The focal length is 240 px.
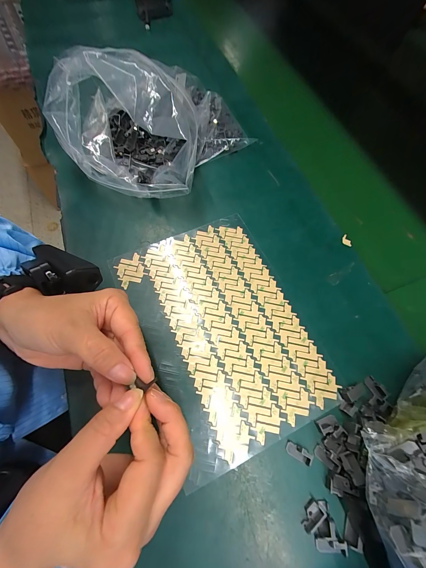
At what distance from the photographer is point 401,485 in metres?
0.157

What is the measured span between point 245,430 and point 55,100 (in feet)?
1.420

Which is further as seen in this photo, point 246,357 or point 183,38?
point 183,38

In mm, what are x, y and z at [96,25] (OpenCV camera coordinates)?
(-242, -538, 496)

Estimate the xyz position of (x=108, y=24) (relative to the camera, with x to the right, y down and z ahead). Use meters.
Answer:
(-0.218, -0.542, 0.497)

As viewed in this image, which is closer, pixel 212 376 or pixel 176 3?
pixel 212 376

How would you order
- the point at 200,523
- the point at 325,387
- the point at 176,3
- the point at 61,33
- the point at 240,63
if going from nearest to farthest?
the point at 200,523, the point at 325,387, the point at 61,33, the point at 176,3, the point at 240,63

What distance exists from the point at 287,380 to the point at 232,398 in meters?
0.058

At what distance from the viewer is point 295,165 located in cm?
36.2

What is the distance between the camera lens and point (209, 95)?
38.6 centimetres

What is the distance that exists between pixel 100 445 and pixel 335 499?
0.206 metres

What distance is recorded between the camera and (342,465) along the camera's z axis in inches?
8.04

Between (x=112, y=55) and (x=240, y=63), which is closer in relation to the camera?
(x=112, y=55)

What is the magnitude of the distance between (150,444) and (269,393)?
135 mm

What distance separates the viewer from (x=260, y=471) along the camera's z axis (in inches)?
8.29

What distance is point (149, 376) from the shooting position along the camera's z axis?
0.166m

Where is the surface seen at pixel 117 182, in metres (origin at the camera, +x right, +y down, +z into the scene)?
(-0.123, -0.131, 0.306)

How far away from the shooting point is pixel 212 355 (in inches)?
9.73

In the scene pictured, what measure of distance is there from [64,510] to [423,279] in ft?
1.343

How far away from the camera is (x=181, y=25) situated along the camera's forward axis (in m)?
0.502

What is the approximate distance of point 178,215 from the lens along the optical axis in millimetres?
323

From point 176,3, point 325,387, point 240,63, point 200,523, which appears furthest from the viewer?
point 240,63

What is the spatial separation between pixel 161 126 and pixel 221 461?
0.344 m
